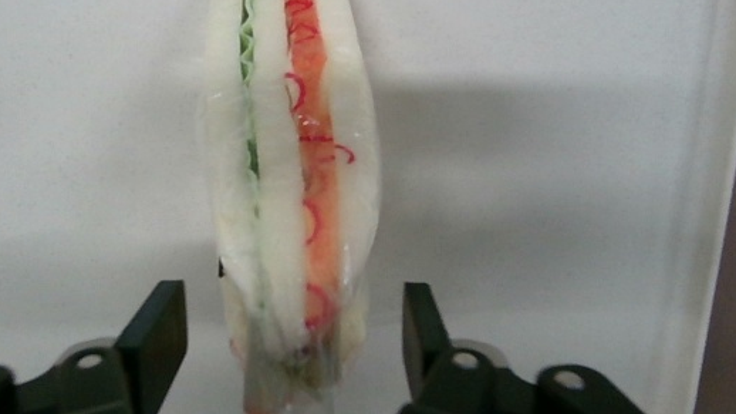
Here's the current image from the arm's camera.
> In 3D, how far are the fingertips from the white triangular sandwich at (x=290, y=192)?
4.2 cm
